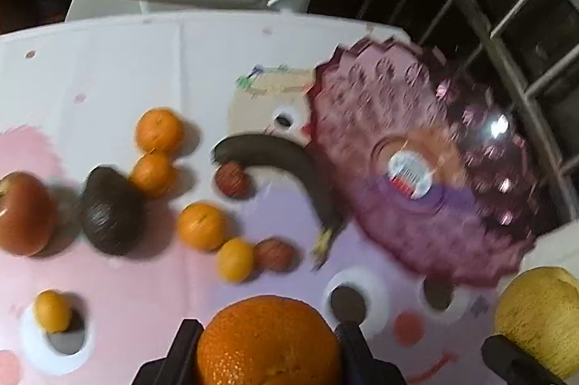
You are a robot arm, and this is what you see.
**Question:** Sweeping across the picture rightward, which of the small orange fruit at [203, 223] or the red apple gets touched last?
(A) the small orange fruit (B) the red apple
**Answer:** A

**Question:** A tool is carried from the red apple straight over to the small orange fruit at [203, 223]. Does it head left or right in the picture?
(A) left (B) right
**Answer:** B

